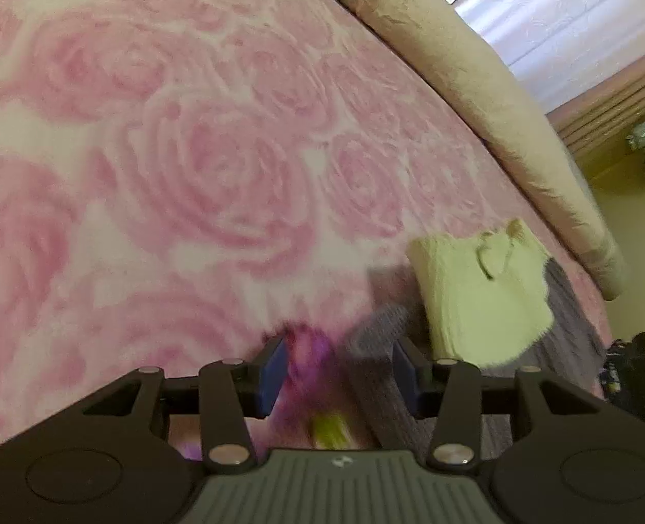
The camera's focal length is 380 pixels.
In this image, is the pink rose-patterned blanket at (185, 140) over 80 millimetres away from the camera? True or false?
true
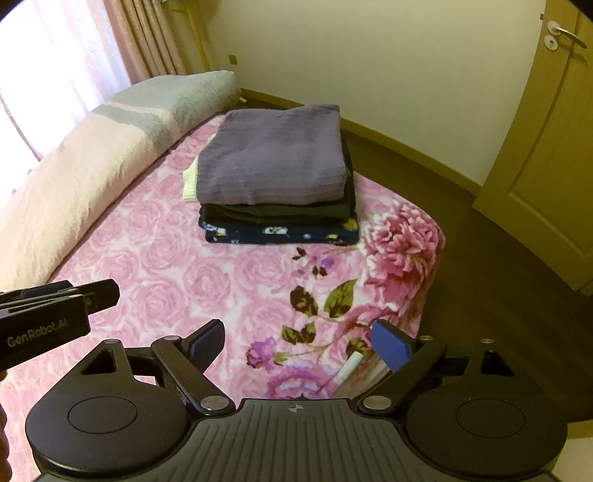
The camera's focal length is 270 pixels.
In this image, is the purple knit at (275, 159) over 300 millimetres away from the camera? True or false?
true
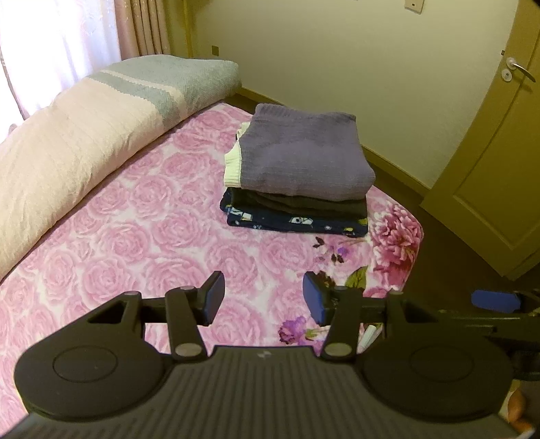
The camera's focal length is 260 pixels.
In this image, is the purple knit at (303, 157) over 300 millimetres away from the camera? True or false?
true
